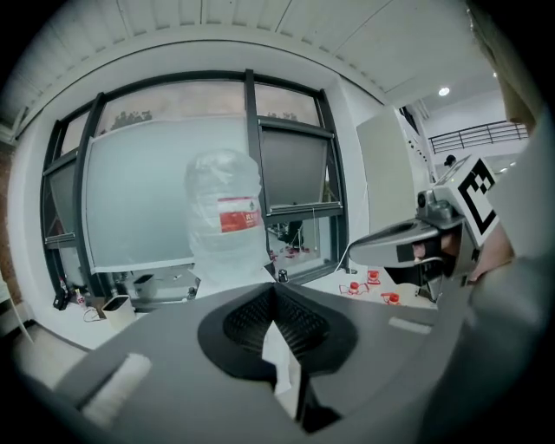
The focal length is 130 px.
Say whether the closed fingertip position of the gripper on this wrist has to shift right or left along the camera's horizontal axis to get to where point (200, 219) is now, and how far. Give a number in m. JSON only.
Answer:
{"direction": "left", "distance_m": 0.219}

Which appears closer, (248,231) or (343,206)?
(248,231)

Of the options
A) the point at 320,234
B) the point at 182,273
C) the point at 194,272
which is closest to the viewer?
the point at 194,272

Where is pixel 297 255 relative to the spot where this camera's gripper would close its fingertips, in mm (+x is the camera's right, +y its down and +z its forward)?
(252, 365, 1365)

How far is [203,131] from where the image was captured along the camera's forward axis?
2.871 ft

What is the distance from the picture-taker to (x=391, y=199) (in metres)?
0.835

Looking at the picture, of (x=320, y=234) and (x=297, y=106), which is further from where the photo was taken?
(x=320, y=234)

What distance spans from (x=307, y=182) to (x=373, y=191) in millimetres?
631

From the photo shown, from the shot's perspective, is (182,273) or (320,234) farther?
(320,234)

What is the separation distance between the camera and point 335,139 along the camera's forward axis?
1.226m

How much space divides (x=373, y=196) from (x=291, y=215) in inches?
29.81

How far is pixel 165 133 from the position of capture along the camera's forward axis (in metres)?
0.764

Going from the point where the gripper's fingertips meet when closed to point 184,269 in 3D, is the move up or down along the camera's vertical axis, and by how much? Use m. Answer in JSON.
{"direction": "down", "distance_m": 0.347}

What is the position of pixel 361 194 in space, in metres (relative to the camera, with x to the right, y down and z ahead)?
(0.823, -0.237, 1.100)

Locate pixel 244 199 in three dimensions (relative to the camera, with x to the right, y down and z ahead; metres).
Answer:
(-0.090, -0.063, 0.389)

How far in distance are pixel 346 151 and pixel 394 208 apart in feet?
2.410

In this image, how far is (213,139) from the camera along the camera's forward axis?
90.9 centimetres

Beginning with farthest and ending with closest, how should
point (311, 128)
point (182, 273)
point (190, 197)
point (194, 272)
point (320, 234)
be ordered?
point (320, 234) → point (311, 128) → point (182, 273) → point (194, 272) → point (190, 197)

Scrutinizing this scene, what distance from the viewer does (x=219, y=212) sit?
1.145 ft

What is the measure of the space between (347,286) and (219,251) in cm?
101.4

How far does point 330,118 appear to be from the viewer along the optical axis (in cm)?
120.3

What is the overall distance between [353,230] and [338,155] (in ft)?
2.652

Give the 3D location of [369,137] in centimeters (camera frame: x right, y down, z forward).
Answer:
(84.5, -73.0, 89.5)

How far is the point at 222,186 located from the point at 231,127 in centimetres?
95.3

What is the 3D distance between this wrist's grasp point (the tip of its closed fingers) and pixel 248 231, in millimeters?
307

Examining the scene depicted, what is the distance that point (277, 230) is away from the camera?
127.1cm

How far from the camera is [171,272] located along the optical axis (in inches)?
33.64
